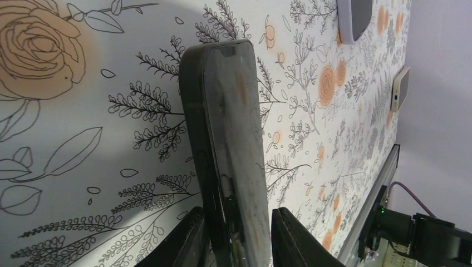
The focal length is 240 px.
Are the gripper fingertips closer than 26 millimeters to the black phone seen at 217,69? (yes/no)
no
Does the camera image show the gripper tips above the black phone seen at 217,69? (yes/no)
no
